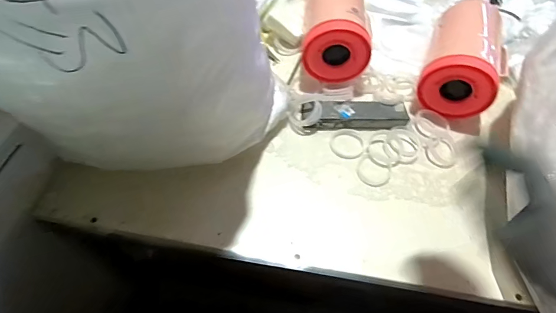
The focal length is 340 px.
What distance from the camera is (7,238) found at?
0.456 metres

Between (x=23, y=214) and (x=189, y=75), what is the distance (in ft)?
1.078

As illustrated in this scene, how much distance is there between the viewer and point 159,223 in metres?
0.519

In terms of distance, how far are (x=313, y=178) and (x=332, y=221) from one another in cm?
7.9

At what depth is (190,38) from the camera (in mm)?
337

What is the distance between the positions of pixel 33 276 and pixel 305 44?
1.970ft

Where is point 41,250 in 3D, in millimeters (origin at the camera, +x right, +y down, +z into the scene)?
(-375, 149, 540)

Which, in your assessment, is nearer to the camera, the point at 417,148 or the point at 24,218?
the point at 24,218

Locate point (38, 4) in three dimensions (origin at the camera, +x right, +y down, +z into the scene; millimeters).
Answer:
(-176, -112, 251)

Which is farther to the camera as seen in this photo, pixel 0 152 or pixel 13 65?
pixel 0 152

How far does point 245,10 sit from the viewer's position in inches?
15.40

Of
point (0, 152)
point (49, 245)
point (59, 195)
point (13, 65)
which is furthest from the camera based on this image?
point (49, 245)

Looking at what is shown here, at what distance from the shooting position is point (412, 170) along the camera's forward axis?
1.926 feet

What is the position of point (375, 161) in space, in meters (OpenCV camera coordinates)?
(0.169, 0.009, 0.594)

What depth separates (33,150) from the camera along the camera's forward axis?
19.18 inches

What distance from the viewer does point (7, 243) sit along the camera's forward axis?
1.513 feet

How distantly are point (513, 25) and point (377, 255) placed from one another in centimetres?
66.1

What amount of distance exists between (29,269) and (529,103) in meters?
0.803

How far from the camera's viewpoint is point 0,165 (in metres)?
0.450

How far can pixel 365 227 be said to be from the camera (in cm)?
53.1

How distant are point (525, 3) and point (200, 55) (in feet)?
2.836

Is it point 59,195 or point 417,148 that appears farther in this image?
point 417,148

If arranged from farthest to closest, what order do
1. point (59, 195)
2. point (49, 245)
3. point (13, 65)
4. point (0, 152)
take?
1. point (49, 245)
2. point (59, 195)
3. point (0, 152)
4. point (13, 65)
